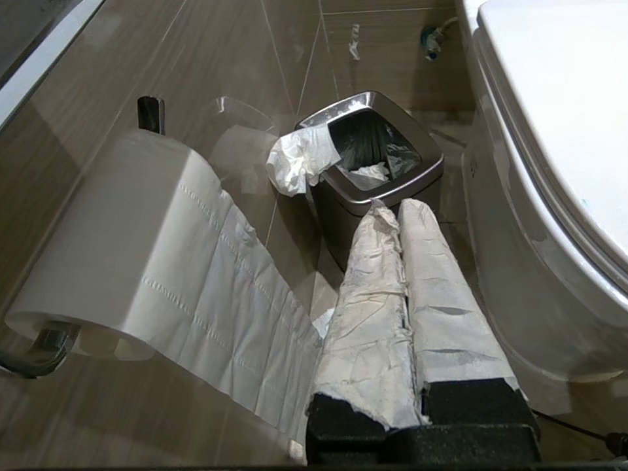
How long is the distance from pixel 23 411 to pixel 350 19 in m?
0.925

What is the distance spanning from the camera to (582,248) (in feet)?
1.127

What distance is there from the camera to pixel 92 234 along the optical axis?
19.1cm

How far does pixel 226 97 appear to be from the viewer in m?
0.458

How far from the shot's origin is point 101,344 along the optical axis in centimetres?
20.9

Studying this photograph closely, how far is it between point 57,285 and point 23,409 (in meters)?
0.106

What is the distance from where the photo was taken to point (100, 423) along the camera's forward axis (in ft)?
0.965

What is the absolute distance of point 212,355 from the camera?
241mm

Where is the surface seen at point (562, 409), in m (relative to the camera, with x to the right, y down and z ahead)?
(0.395, 0.276, 0.629)

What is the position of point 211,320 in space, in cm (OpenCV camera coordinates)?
(-5.6, 4.7, 23.9)

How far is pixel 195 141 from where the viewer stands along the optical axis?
396mm

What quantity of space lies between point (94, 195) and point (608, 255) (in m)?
0.363

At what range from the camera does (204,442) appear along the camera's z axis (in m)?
0.430

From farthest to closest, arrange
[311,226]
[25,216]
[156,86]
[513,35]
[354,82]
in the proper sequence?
1. [354,82]
2. [311,226]
3. [513,35]
4. [156,86]
5. [25,216]

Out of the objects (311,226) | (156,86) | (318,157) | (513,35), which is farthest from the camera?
(311,226)

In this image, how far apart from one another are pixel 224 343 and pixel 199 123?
8.98 inches

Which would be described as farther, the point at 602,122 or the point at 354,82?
the point at 354,82

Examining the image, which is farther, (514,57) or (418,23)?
(418,23)

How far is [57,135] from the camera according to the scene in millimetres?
250

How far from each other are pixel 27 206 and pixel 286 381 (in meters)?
0.220

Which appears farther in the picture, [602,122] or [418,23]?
[418,23]

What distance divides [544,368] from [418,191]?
14.30 inches

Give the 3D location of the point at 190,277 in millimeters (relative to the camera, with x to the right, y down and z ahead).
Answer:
(-61, 21, 219)
